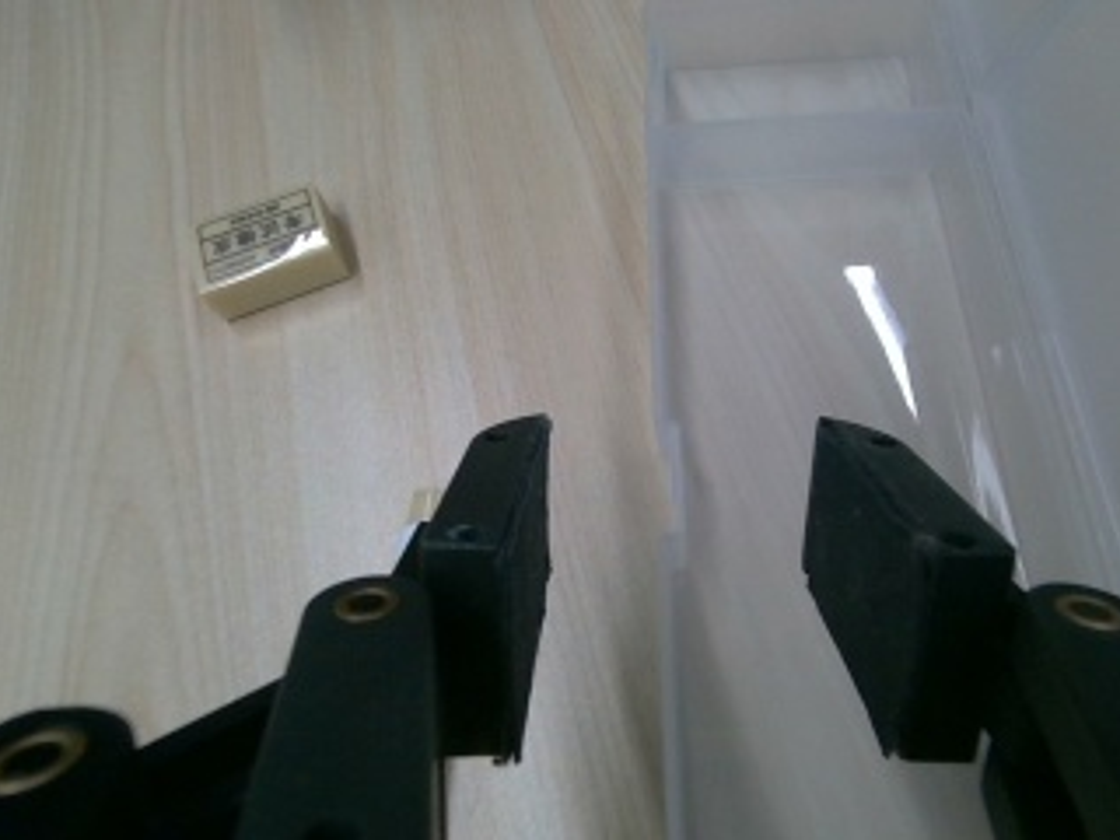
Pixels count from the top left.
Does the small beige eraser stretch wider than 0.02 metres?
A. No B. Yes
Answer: B
